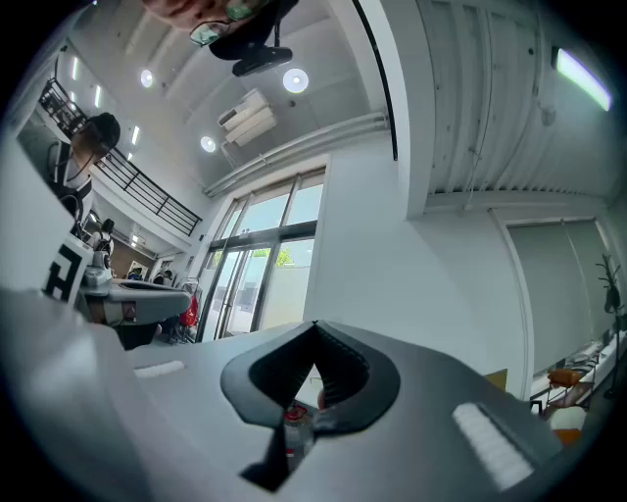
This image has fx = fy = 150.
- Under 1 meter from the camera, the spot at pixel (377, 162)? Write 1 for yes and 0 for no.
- 0
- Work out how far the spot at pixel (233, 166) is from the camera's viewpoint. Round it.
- 3.9 meters
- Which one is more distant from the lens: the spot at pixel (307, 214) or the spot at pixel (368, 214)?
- The spot at pixel (307, 214)
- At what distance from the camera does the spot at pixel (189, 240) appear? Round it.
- 4.0 meters
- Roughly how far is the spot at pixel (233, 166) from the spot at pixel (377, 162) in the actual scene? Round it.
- 4.2 meters
